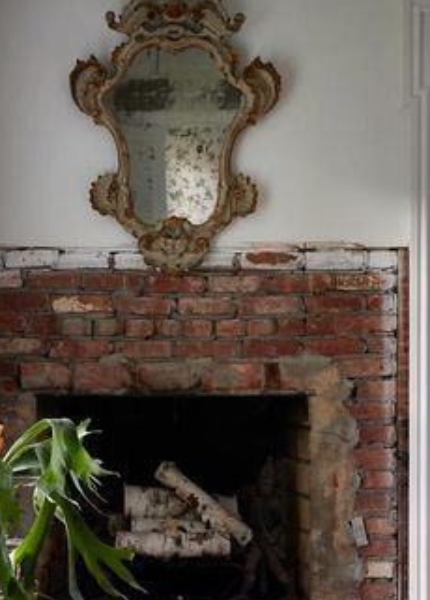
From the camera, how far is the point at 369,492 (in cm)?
482

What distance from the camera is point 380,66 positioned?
4.87m

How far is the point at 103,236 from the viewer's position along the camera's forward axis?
4.78 metres

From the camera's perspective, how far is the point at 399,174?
4.85 m

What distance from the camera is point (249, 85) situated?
189 inches

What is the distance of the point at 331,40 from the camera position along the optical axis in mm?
4867

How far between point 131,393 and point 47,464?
1.46 meters

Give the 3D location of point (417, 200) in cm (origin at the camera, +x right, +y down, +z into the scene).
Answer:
(74, -36, 483)

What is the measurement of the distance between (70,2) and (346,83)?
1.06 m

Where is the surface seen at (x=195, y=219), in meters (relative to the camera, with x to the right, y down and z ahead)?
(-0.07, -0.29, 4.78)

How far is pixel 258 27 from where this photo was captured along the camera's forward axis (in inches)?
191

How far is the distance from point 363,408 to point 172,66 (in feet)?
4.70

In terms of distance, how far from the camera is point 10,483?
306cm

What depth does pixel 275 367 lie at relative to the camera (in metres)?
4.79

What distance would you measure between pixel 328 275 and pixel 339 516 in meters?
0.89

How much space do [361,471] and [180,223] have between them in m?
1.13

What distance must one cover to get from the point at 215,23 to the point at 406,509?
1.91 m

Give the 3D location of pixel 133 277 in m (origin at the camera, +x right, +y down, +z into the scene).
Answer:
(-0.30, -0.08, 4.77)
